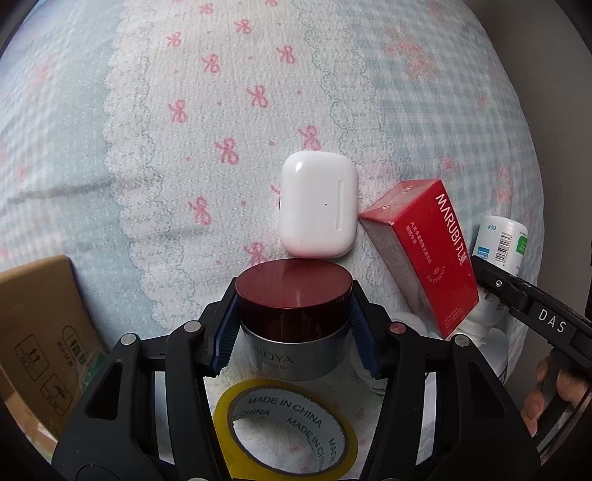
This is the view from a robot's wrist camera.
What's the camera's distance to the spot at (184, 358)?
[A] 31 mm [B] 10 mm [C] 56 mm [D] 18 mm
C

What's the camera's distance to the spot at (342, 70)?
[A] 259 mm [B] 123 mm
B

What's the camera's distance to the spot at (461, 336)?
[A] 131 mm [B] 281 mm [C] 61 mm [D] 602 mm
C

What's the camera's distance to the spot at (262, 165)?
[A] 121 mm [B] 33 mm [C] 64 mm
A

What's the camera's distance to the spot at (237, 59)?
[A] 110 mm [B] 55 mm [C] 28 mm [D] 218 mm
A

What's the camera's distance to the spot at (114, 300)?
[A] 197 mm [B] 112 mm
B

